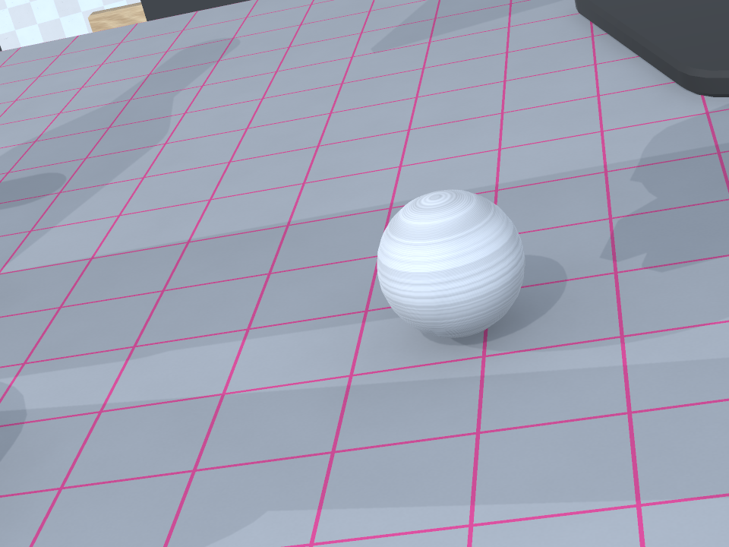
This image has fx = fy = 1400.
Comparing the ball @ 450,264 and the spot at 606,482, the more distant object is the ball @ 450,264.
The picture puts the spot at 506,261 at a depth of 362mm.
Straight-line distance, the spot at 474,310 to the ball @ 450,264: 15mm.
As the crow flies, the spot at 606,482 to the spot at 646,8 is 310mm.
